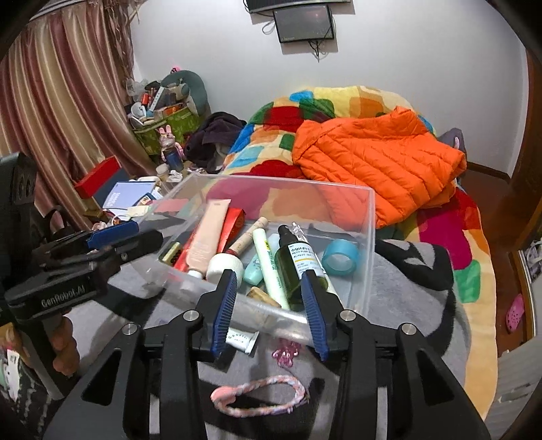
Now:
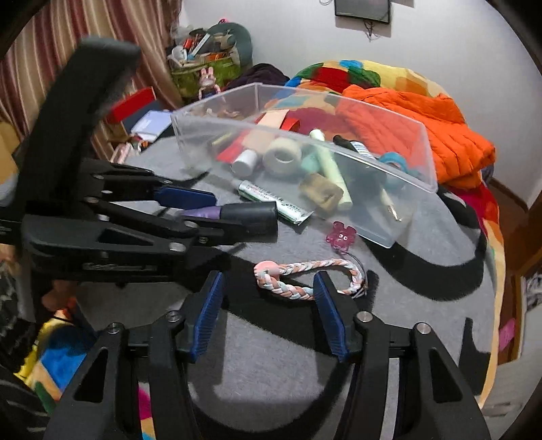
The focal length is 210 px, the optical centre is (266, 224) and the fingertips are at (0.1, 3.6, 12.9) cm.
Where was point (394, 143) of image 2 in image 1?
[346, 212]
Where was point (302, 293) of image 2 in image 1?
[250, 413]
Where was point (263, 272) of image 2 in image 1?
[217, 401]
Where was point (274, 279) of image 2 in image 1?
[227, 404]
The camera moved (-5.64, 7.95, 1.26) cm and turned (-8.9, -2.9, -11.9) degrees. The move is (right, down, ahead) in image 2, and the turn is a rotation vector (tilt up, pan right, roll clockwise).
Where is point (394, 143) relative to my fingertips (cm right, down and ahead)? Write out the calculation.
Match in image 1: (346, 212)
Lens distortion: too large to triangulate
Depth by eye ~ 22.3 cm
Right of the camera ~ 16.7 cm
Down from the camera ~ -10.7 cm
Offset = (right, down, depth) - fingertips = (16.7, -10.7, 22.3) - (0.1, 3.6, 12.9) = (16.6, -14.3, 9.4) cm
Between the fingers? no
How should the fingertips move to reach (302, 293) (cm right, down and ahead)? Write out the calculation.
Match in image 1: (250, 413)
Lens distortion: too large to triangulate
Depth by eye ~ 12.1 cm
Right of the camera ~ 2.2 cm
Down from the camera ~ 4.2 cm
Offset = (right, down, depth) - fingertips = (2.2, 4.2, 12.1) - (0.1, 3.6, 12.9) = (2.1, 0.6, -0.8) cm
Between the fingers? maybe
